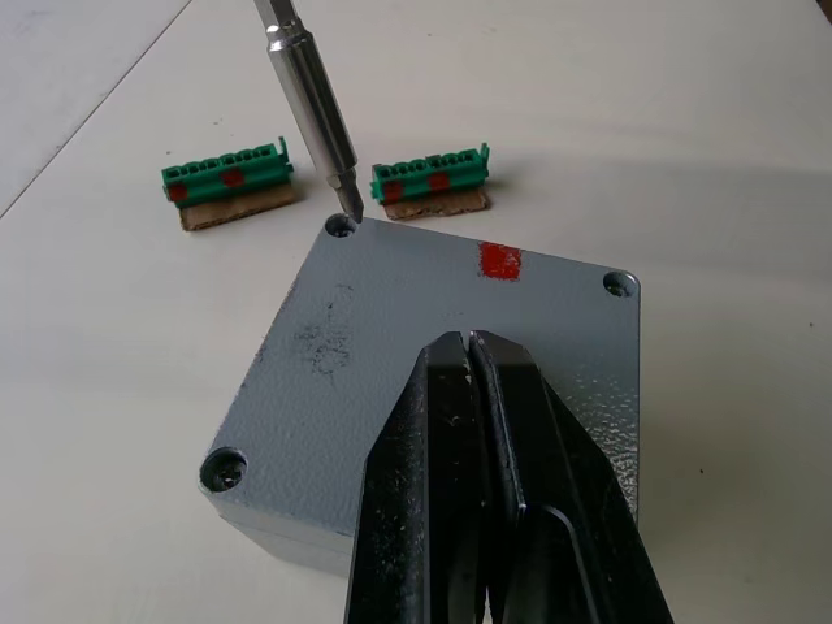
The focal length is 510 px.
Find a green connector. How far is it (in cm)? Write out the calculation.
Location: (261, 168)
Edges: (166, 192), (287, 159)
Size in pixels = √((287 − 166)² + (192 − 159)²) = 125 px
Actual size ≈ 4.7 cm
Depth = focal length × actual size ÷ size in pixels = 510 × 4.7 ÷ 125 = 19.2 cm
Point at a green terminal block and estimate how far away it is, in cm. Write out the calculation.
Location: (463, 169)
Edges: (370, 187), (486, 164)
Size in pixels = √((486 − 370)² + (187 − 164)²) = 118 px
Actual size ≈ 4.8 cm
Depth = focal length × actual size ÷ size in pixels = 510 × 4.8 ÷ 118 = 20.7 cm
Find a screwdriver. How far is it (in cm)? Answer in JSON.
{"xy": [293, 51], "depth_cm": 9.3}
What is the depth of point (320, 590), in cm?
12.8
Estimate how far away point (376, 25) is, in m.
0.29
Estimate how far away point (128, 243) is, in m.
0.19
